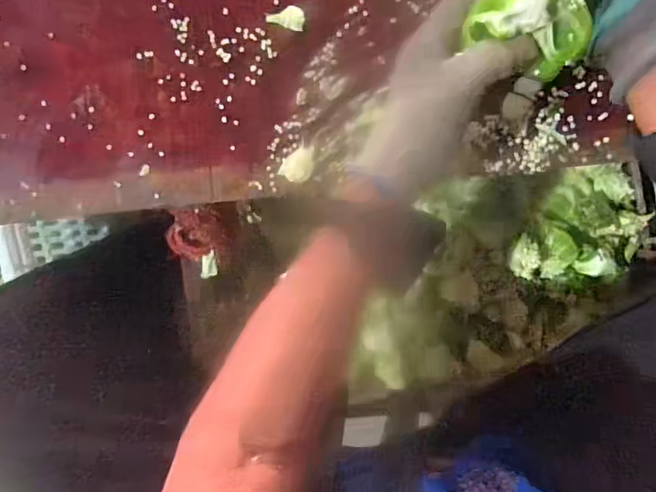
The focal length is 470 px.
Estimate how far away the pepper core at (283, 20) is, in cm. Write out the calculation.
Edge pixels: (266, 15), (305, 24)
Physical size ≈ 3.5 cm
Apparent size = sqrt((305 - 266)^2 + (24 - 15)^2) = 40 px
Depth = focal length * physical size / apparent size = 470 * 3.5 / 40 = 41.1 cm
